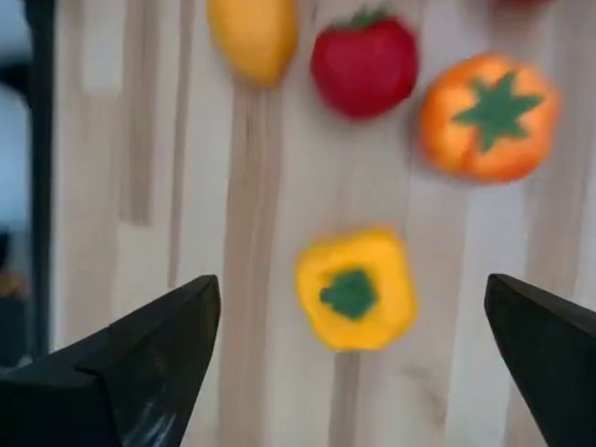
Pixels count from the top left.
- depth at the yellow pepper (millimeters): 223
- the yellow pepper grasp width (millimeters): 61
